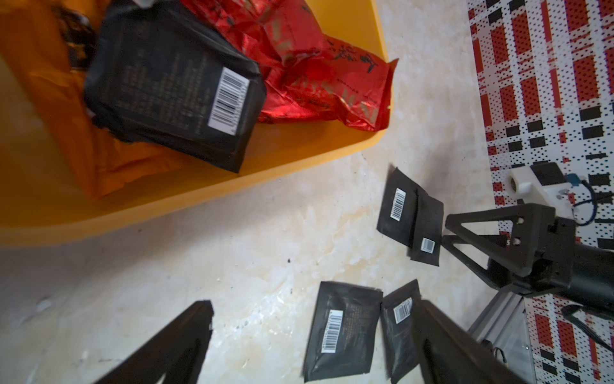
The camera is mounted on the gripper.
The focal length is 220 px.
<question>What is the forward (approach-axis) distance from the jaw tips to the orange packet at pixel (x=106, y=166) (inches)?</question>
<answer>Roughly 1.8 inches.</answer>
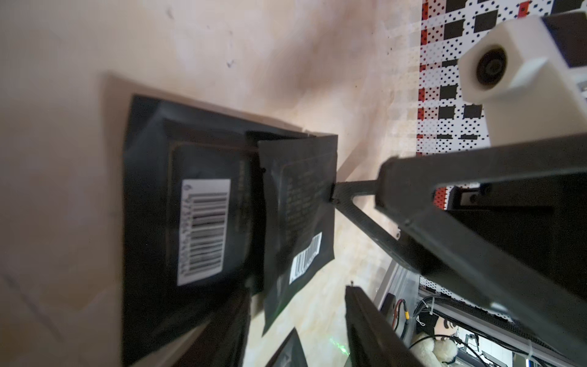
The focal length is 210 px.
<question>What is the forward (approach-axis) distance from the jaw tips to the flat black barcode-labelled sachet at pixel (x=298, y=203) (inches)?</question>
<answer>Roughly 1.2 inches.</answer>
